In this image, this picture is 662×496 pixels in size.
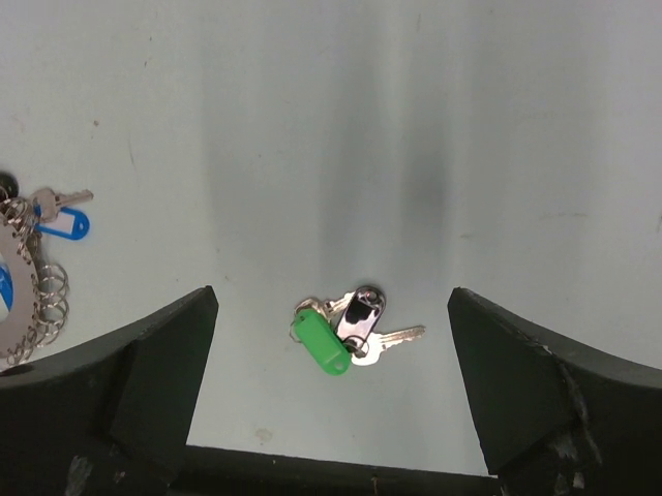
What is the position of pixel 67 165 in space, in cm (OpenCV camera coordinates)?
(-20.1, -6.3, 29.9)

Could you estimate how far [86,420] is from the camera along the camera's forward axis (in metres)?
0.07

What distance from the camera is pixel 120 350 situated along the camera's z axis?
0.290 ft

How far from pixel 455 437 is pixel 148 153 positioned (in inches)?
11.49

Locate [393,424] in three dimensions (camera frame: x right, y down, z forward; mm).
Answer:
(40, 122, 282)

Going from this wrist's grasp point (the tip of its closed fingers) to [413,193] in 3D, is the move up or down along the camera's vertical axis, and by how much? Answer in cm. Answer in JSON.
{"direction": "up", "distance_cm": 5.2}

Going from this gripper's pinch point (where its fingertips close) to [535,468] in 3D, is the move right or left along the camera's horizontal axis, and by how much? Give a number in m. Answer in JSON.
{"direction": "right", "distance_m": 0.045}

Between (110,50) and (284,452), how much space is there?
31.5 cm

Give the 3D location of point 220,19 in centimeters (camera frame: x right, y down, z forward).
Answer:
(-7.4, -15.0, 26.0)

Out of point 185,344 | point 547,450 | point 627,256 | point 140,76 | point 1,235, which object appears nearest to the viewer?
point 547,450

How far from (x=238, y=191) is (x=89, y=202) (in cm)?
12.1

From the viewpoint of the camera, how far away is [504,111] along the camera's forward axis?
235 mm

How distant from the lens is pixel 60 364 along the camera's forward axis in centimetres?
8.0

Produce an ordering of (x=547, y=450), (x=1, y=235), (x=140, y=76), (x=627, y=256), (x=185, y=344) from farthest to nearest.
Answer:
(x=1, y=235) > (x=140, y=76) > (x=627, y=256) > (x=185, y=344) > (x=547, y=450)

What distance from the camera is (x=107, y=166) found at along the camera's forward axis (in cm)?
29.3

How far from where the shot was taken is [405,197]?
0.25 metres

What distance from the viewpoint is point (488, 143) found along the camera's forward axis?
23.9cm

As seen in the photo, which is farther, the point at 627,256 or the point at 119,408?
the point at 627,256

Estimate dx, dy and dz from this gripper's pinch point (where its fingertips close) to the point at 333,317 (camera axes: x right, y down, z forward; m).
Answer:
(0.000, 0.029, 0.125)

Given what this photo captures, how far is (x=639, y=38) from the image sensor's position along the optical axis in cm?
21.5

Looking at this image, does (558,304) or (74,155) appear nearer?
(558,304)

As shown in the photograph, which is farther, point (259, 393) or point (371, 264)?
point (259, 393)

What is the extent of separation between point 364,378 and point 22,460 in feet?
0.78

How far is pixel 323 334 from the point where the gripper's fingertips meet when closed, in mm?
126

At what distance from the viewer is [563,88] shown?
226 mm

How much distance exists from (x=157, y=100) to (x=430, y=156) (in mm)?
189
